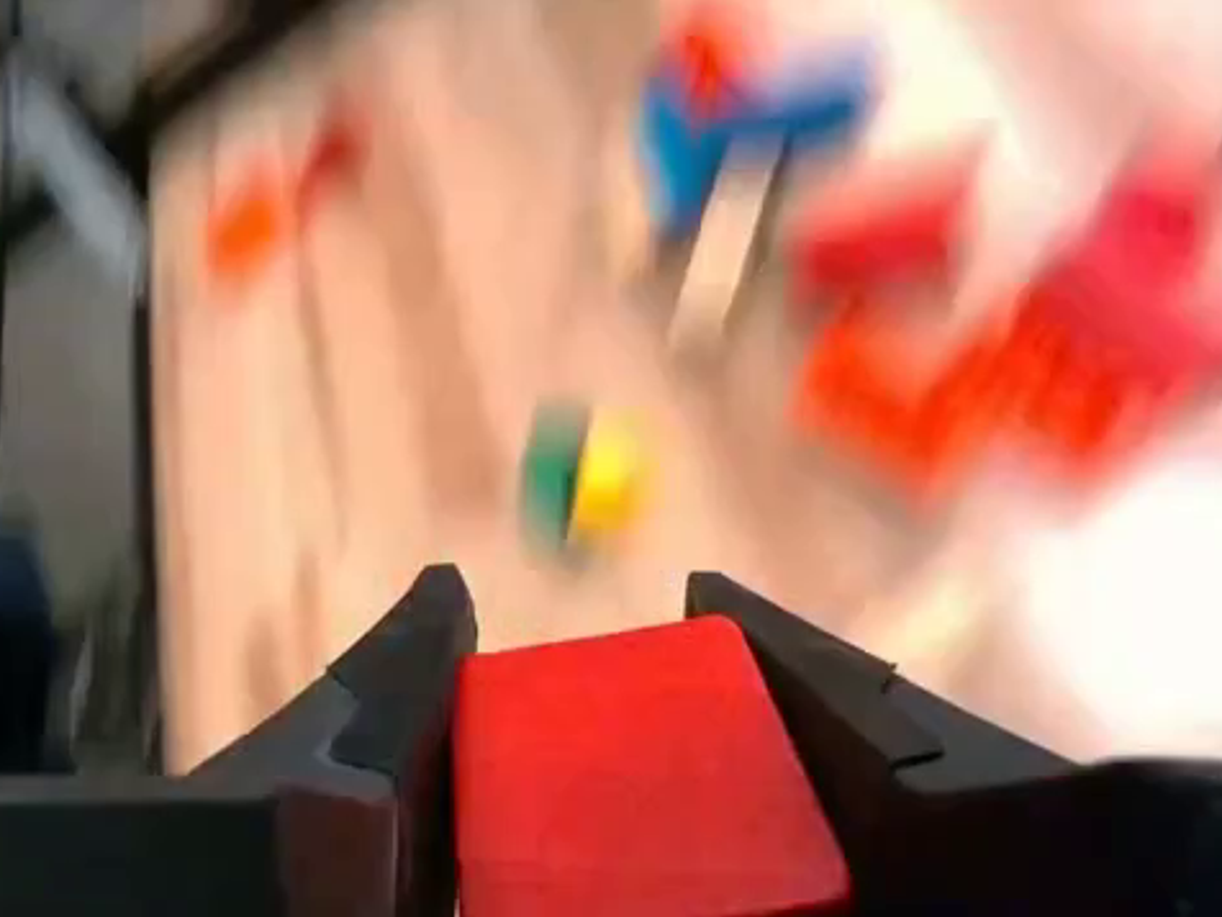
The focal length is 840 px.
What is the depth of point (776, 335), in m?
0.351
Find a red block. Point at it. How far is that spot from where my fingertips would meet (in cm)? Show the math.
Where the fingertips would meet: pixel (591, 607), depth ≈ 10.9 cm
Red block: pixel (635, 794), depth ≈ 6.8 cm
Ahead = object depth - fingertip depth = 6.8 - 10.9 = -4.1 cm
Right of the fingertips ≈ 0.0 cm
Down from the fingertips ≈ 0.8 cm
Distance = √(ahead² + right² + down²) = √((-4.1)² + 0.0² + 0.8²) = 4.2 cm
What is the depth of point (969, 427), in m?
0.287
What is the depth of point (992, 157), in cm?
32.8
